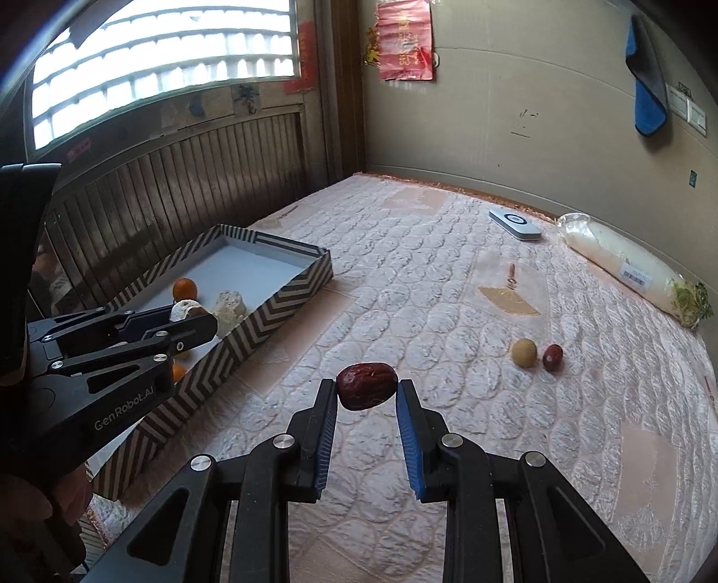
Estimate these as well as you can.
Of point column 257, row 344 and the tan round fruit at column 523, row 352, the one sitting further away is point column 257, row 344.
In camera coordinates, point column 326, row 459 has a depth of 82 millimetres.
The z-distance from the camera to point column 462, row 322 is 253 millimetres.
The dark red date at column 367, row 386 and the tan round fruit at column 523, row 352 sit about 159 millimetres from each other.
The vector from point column 125, row 375 to point column 462, row 322 has a length of 260 millimetres.
The vector from point column 527, row 430 to point column 163, row 442 has a length of 284 millimetres.
Point column 125, row 375 has a depth from the camera of 81 millimetres.
Measured point to point, point column 242, row 428 and point column 257, row 344 are 80 millimetres apart.
